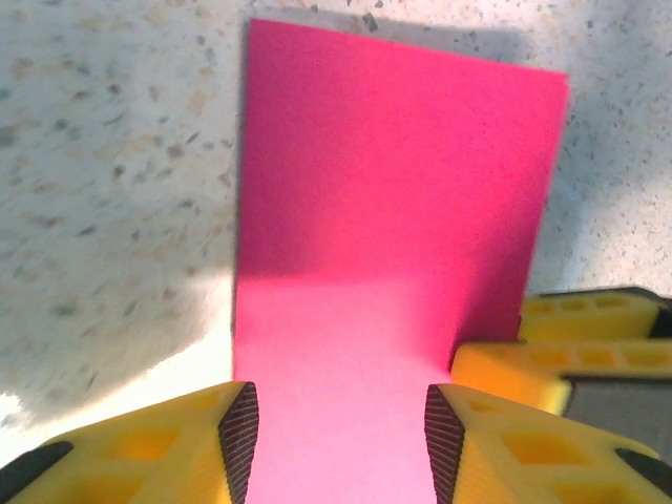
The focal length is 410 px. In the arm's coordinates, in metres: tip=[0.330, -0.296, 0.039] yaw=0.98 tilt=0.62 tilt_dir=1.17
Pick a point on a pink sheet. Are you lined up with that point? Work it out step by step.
Pink sheet: pixel (397, 162)
Spot straight below the gripper: (286, 345)
Gap right in the picture ≈ 0.035 m
Gap up in the picture ≈ 0.047 m
Picture right, in the arm's axes = (cos(yaw), sin(yaw)) = (cos(0.98), sin(0.98)) = (0.557, 0.830)
Picture up, in the arm's axes = (-sin(yaw), cos(yaw)) = (-0.830, 0.557)
Move = gap right × picture right + gap up × picture up = 0.035 × (0.557, 0.830) + 0.047 × (-0.830, 0.557) = (-0.020, 0.055) m
Goal = tip + move = (0.330, -0.296) + (-0.020, 0.055) = (0.310, -0.241) m
Distance to move = √((-0.020)² + 0.055²) = 0.059 m
Lined up (within 0.02 m)? 0.059 ≥ 0.02, so no
